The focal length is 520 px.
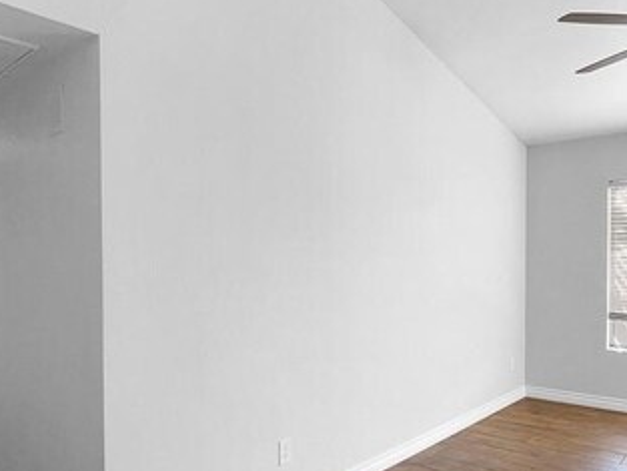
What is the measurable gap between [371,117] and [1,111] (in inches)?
75.5

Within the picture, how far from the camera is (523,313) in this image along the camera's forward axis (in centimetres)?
482

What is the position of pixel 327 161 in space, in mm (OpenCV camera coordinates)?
(85, -385, 2842)

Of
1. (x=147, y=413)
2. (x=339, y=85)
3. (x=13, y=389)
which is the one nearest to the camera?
(x=147, y=413)

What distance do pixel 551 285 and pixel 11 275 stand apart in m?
4.27

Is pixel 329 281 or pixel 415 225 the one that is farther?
pixel 415 225

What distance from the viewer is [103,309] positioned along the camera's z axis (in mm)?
1916

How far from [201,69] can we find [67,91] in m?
0.53

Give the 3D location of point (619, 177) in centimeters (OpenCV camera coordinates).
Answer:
(266, -48, 441)

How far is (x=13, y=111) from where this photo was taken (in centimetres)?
253

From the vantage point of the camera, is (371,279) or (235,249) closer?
(235,249)

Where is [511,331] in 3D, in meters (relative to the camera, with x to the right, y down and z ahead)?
(1.82, 0.90, 4.60)

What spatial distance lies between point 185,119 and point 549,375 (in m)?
4.11

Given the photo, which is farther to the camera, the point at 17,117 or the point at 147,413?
the point at 17,117

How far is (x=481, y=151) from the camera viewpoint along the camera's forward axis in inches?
165

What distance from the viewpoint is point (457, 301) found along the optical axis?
3858 mm

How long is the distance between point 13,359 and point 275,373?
4.04 feet

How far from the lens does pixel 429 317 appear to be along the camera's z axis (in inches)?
140

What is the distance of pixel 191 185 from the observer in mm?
2209

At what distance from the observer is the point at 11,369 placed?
2.49m

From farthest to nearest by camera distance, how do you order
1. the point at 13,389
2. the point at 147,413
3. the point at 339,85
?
the point at 339,85, the point at 13,389, the point at 147,413

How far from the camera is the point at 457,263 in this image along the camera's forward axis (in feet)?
12.7

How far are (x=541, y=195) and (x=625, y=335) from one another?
1458 millimetres
